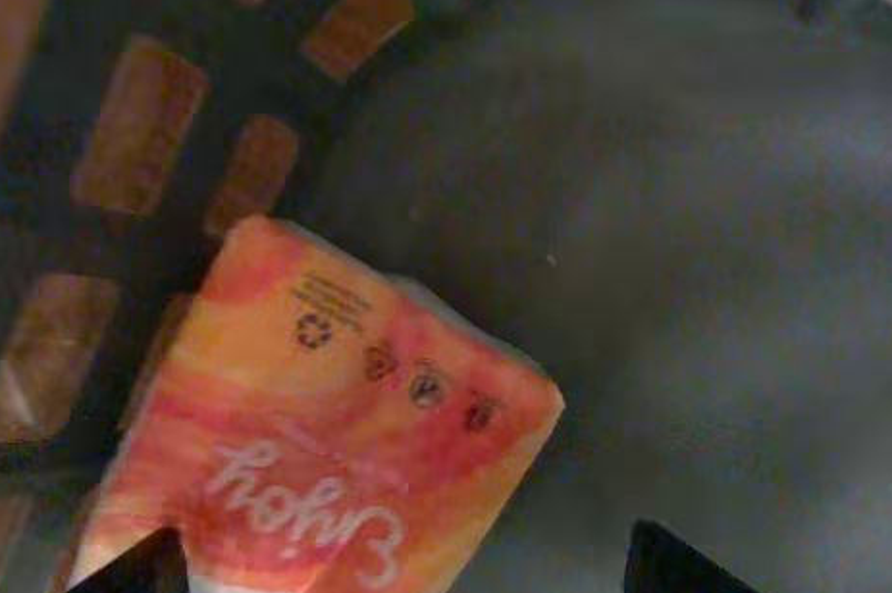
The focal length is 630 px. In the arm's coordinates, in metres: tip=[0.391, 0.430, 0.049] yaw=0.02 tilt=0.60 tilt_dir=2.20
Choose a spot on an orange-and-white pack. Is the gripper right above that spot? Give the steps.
Orange-and-white pack: pixel (332, 434)
Spot straight below the gripper: (406, 559)
Offset right in the image ≈ -0.007 m
Offset up in the image ≈ 0.020 m
Image right, in the arm's axes = (cos(yaw), sin(yaw)) = (cos(0.02), sin(0.02)) = (1.000, 0.020)
Image up, in the arm's axes = (-sin(yaw), cos(yaw)) = (-0.020, 1.000)
Move = offset right * image right + offset up * image up = -0.007 * (1.000, 0.020) + 0.020 * (-0.020, 1.000) = (-0.007, 0.020) m
Target = tip + move = (0.391, 0.430) + (-0.007, 0.020) = (0.384, 0.450) m
Length of the move = sqrt((-0.007)^2 + 0.020^2) = 0.021 m
Lined up (within 0.02 m)? 0.021 >= 0.02, so no
